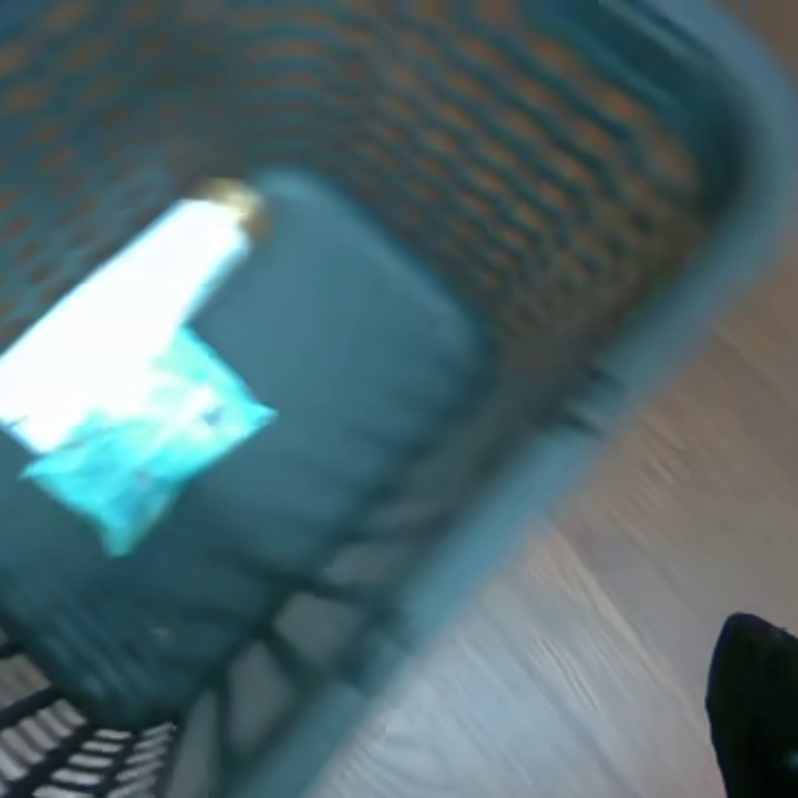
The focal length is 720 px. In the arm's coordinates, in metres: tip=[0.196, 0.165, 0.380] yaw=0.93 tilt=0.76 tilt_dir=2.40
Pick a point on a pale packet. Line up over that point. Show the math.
Pale packet: at (151, 442)
Where the gripper would land: (257, 630)
Offset right in the image ≈ -0.072 m
Offset up in the image ≈ 0.116 m
Image right, in the arm's axes = (cos(yaw), sin(yaw)) = (cos(0.93), sin(0.93)) = (0.598, 0.802)
Image up, in the arm's axes = (-sin(yaw), cos(yaw)) = (-0.802, 0.598)
Move = offset right * image right + offset up * image up = -0.072 * (0.598, 0.802) + 0.116 * (-0.802, 0.598) = (-0.136, 0.012) m
Goal = tip + move = (0.196, 0.165) + (-0.136, 0.012) = (0.060, 0.177) m
Distance to move = sqrt((-0.136)^2 + 0.012^2) = 0.137 m
Lined up before the move (within 0.02 m)? 0.137 >= 0.02, so no
